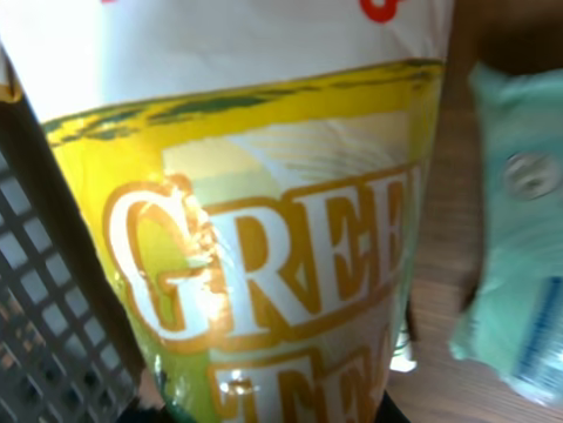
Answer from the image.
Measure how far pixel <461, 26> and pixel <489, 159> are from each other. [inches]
1.8

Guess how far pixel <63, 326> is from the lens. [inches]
13.2

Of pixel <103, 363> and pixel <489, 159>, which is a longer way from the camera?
pixel <103, 363>

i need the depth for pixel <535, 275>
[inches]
4.6

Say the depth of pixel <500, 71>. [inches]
4.9

